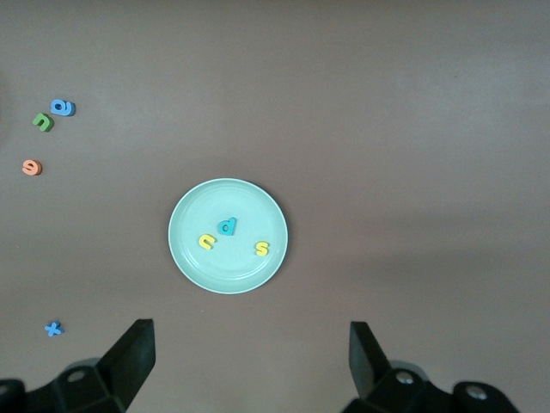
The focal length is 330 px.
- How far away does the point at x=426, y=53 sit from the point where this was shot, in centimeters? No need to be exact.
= 52
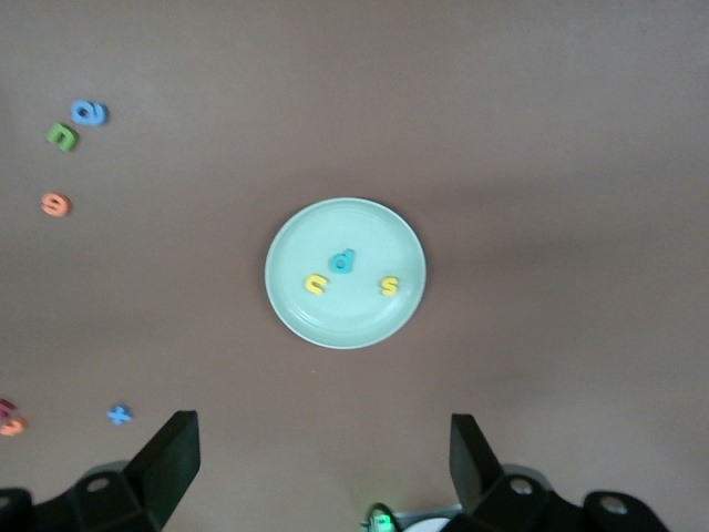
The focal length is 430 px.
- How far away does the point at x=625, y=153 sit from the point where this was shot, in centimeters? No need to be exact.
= 53
